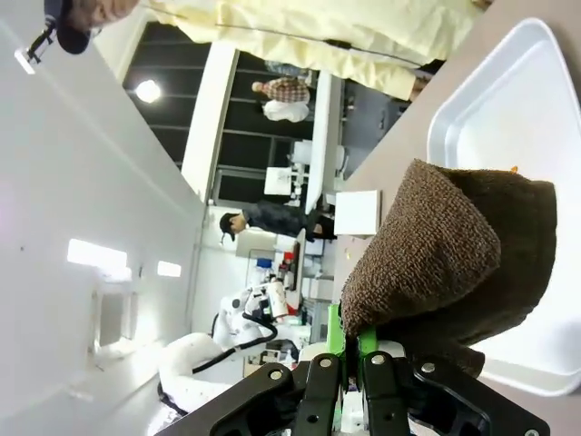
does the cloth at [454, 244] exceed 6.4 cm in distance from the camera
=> Yep.
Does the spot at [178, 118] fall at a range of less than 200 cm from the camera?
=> Nope.
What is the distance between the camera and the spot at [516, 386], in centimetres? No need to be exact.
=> 21 cm.
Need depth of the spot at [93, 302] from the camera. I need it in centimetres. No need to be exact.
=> 244 cm.
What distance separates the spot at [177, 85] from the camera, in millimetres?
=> 5590 mm.
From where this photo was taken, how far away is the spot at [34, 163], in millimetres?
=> 1582 mm.
